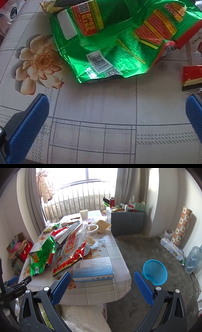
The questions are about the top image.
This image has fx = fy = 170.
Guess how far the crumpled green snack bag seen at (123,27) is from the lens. ~26.3 cm
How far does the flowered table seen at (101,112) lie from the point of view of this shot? ~20.8 cm
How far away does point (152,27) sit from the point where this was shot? ~25.0 cm
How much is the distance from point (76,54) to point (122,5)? ~11.1 cm
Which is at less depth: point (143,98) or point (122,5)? point (143,98)
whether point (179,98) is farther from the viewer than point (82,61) no
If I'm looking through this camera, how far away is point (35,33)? ~27.7 cm
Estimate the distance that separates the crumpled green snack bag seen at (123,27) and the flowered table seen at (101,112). ~14.1 cm
